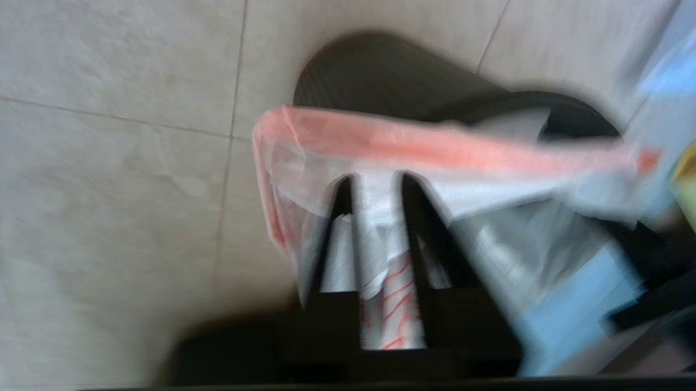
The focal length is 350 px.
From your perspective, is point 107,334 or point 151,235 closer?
point 151,235

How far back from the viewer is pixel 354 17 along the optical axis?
418 mm

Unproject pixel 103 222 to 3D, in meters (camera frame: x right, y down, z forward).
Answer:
(-0.361, 0.032, 0.520)

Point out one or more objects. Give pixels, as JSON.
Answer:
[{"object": "small round black plastic bin", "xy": [380, 75]}]

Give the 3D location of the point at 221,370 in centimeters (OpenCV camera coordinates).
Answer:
(-20.5, 27.8, 57.2)

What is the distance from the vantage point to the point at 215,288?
632 mm

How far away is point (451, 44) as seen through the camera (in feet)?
1.479

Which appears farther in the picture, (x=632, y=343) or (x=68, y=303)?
(x=632, y=343)

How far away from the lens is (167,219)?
0.535 metres

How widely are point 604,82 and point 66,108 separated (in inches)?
28.89

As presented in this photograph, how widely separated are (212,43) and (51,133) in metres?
0.237

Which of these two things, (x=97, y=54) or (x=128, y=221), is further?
(x=128, y=221)

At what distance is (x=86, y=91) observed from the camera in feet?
1.378

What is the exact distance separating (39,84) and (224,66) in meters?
0.212

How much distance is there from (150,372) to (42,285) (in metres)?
0.290

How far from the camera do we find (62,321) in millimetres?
609

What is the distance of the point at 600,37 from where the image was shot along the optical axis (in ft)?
1.556

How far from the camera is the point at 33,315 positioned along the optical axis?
0.590 meters
